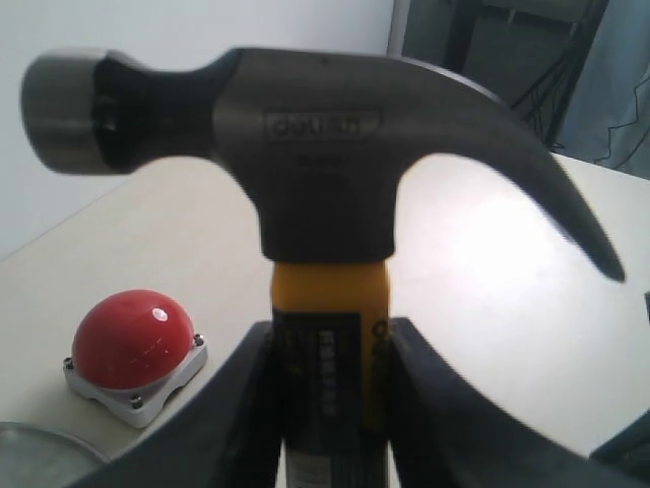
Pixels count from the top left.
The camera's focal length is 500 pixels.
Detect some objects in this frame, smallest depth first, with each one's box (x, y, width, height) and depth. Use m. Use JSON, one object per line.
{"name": "gray round plate", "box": [0, 422, 108, 66], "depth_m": 0.356}
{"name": "red dome button", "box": [72, 290, 122, 99], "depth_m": 0.374}

